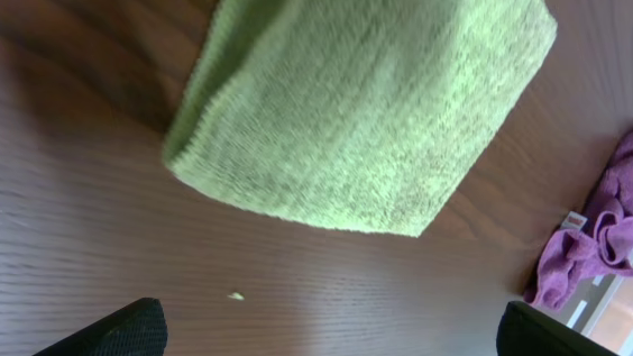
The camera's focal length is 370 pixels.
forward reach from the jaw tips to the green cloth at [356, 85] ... 68 millimeters
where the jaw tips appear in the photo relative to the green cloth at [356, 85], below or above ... below
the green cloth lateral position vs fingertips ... right: 11 millimeters
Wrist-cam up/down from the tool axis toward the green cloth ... up
